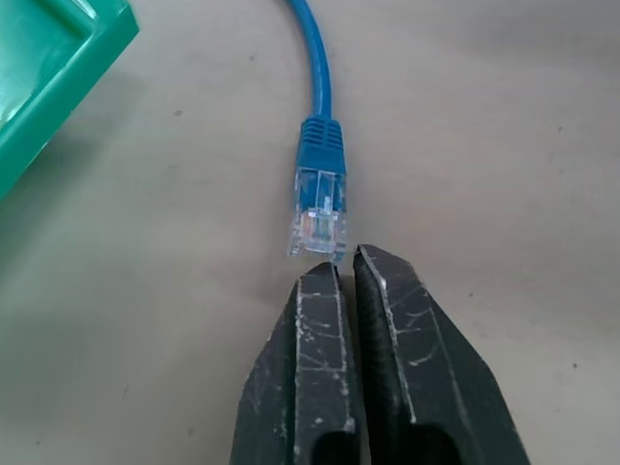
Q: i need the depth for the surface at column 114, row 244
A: 10.9 centimeters
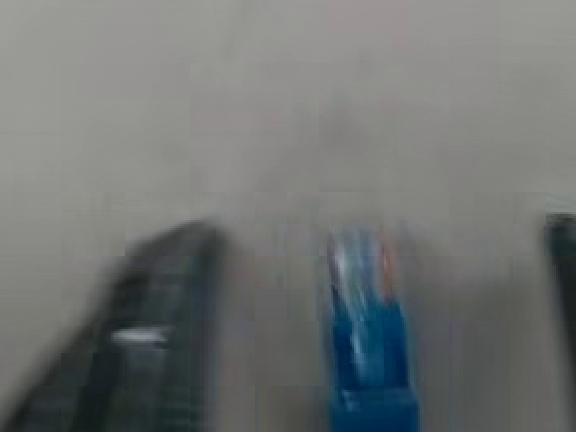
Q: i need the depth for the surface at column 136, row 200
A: 10.2 centimeters
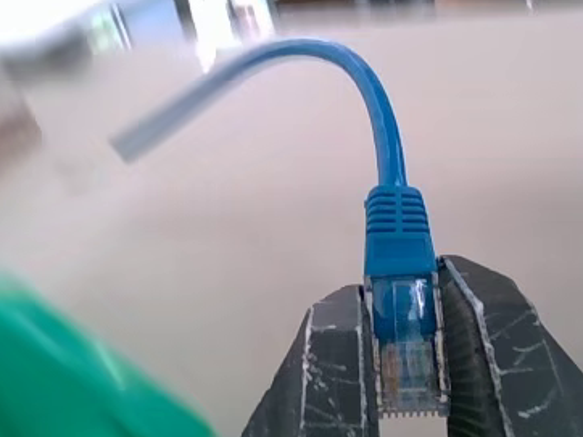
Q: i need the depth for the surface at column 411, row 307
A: 8.9 centimeters
